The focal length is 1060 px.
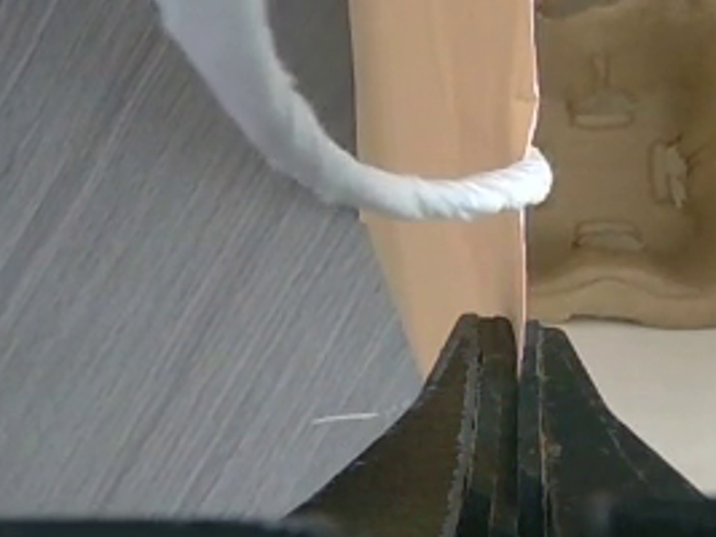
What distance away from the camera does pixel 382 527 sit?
7.8 centimetres

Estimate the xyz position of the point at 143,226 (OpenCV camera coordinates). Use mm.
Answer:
(-73, -15, 384)

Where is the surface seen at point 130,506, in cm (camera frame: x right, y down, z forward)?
(-8.2, 8.7, 41.1)

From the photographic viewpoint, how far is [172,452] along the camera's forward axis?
0.407 meters

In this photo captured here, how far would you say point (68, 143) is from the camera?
0.375 metres

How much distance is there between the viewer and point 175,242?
38.6 centimetres

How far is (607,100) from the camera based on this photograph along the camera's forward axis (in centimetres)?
34.0

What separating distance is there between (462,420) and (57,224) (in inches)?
11.90

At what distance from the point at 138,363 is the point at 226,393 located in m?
0.033

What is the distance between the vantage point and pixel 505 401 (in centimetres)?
10.9

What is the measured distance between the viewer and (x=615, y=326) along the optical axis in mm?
297

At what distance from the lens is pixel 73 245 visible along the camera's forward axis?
384 mm

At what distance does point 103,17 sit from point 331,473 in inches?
7.29

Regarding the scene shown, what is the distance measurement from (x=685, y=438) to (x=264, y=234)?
0.189m

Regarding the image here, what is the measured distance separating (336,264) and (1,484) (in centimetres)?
14.2

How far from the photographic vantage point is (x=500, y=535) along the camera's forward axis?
86 mm

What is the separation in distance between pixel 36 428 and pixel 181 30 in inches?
5.93

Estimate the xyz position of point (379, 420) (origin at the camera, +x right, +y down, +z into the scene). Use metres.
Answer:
(0.009, 0.057, 0.411)
